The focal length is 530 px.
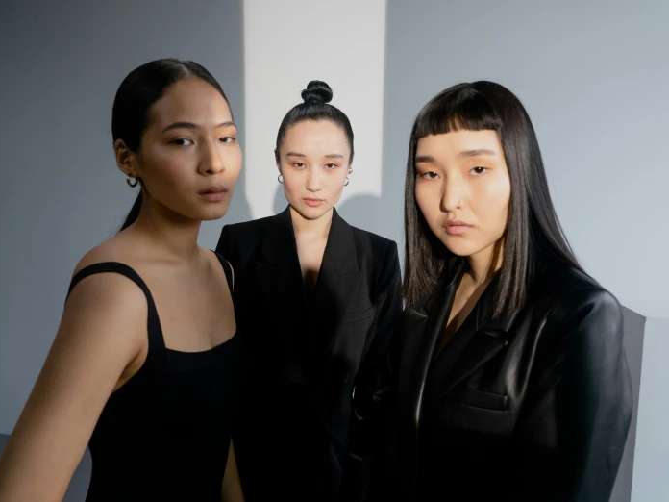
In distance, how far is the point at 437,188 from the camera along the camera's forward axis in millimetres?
896

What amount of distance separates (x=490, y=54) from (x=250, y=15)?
101cm

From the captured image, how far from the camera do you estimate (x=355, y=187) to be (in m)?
2.20

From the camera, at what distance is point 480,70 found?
6.85ft

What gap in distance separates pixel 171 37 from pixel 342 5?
0.80 m

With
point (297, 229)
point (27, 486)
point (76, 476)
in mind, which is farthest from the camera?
point (76, 476)

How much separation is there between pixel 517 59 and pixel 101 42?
1865mm

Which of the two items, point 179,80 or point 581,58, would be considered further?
point 581,58

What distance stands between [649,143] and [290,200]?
1408 millimetres

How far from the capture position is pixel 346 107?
7.17 ft

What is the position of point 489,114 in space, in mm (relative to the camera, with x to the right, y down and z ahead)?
(250, -219, 852)

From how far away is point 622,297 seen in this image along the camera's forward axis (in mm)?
2055

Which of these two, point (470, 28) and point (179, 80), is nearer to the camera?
point (179, 80)

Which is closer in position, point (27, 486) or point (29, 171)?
point (27, 486)

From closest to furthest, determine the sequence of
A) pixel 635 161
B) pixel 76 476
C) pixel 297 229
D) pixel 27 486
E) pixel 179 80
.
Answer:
1. pixel 27 486
2. pixel 179 80
3. pixel 297 229
4. pixel 635 161
5. pixel 76 476

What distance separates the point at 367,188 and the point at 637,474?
1355 mm

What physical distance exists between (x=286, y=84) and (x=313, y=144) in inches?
36.9

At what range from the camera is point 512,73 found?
2.05 m

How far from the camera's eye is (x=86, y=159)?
8.44 feet

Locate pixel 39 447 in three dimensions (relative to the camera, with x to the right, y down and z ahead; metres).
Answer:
(-0.37, 0.25, 0.67)

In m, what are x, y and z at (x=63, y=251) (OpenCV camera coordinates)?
(-1.35, 0.00, 2.66)

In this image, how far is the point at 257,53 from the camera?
2.25 meters

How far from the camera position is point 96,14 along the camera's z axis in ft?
8.13
